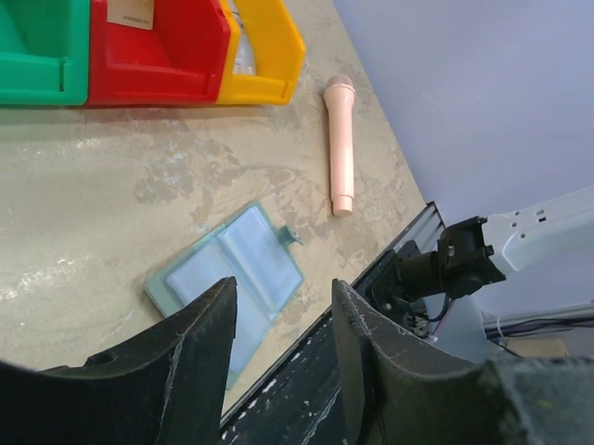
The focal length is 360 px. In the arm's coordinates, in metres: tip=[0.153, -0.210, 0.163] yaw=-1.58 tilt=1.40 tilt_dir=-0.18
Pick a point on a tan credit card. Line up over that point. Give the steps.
Tan credit card: at (139, 16)
Where the gripper would land: (125, 335)
Offset right in the picture ~ -0.057 m, ignoring height (the point only appears right of the landing spot because of the viewpoint)
Offset up in the picture ~ 0.275 m
Picture right, in the arm's axes = (cos(yaw), sin(yaw)) = (cos(-1.58), sin(-1.58)) = (-0.009, -1.000)
Picture up, in the arm's axes = (-sin(yaw), cos(yaw)) = (1.000, -0.009)
Move = offset right * picture right + offset up * picture up = -0.057 * (-0.009, -1.000) + 0.275 * (1.000, -0.009) = (0.276, 0.055) m
Target = tip + move = (0.153, -0.210) + (0.276, 0.055) = (0.429, -0.155) m
Distance to move = sqrt(0.276**2 + 0.055**2) = 0.281 m
Lined up before moving (within 0.02 m)? 0.281 >= 0.02, so no
